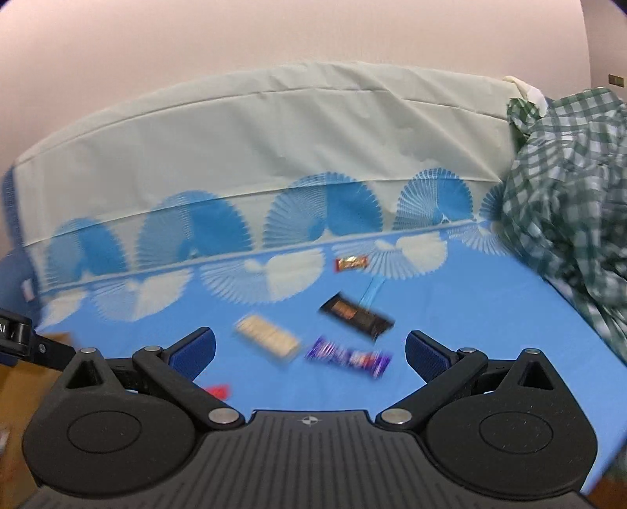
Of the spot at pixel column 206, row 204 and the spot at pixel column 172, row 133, the spot at pixel column 206, row 204 is lower.
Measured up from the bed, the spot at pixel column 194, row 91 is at 387 millimeters.
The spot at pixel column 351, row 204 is 97 millimeters above the bed.
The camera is 347 millimeters above the bed.
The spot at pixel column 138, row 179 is 231 millimeters above the bed.
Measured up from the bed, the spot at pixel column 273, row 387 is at 0 millimeters.
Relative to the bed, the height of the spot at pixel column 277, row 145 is 239 millimeters.
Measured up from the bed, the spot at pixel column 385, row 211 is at 73 millimeters.
